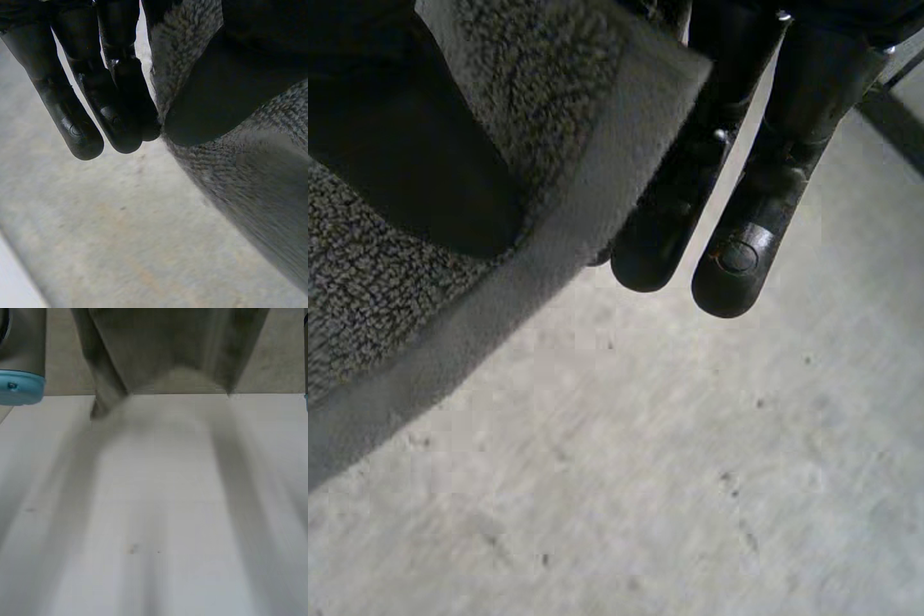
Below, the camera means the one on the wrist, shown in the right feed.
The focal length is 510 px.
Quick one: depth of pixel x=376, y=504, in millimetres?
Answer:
503 millimetres
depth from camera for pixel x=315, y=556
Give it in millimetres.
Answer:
464 millimetres
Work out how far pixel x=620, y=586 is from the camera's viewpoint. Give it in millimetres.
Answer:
573 millimetres
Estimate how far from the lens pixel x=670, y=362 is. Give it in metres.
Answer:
0.725 metres
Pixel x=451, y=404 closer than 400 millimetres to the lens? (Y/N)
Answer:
N
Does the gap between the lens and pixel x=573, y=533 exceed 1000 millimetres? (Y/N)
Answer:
N
